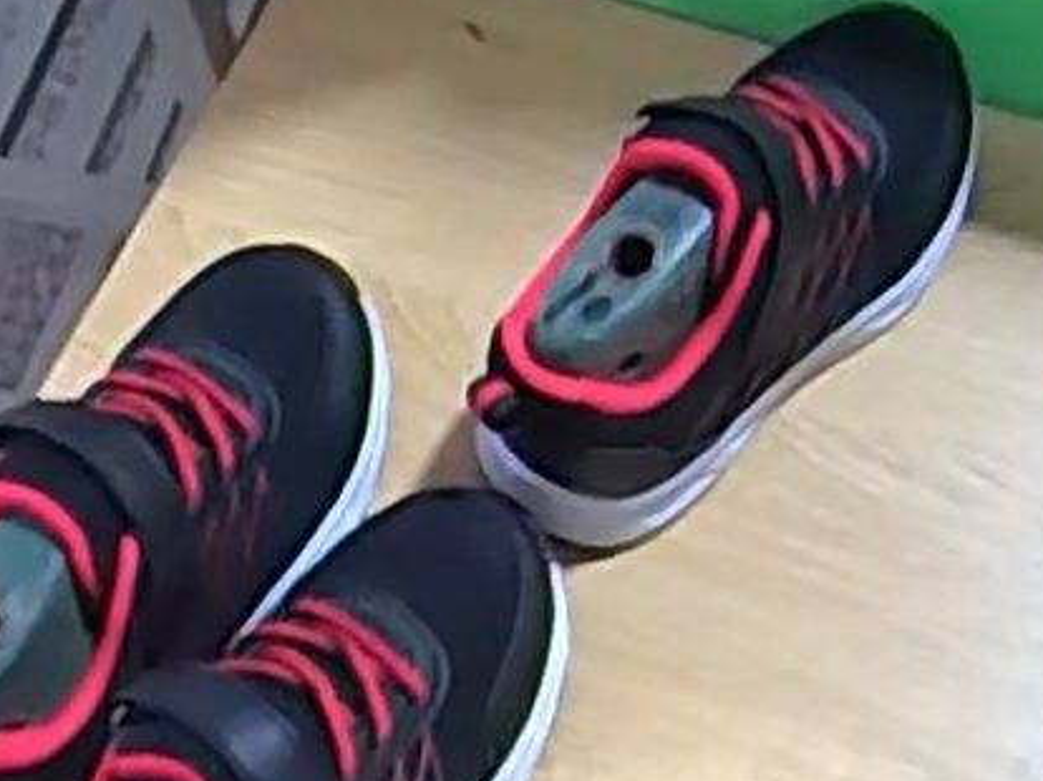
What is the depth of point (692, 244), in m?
0.487
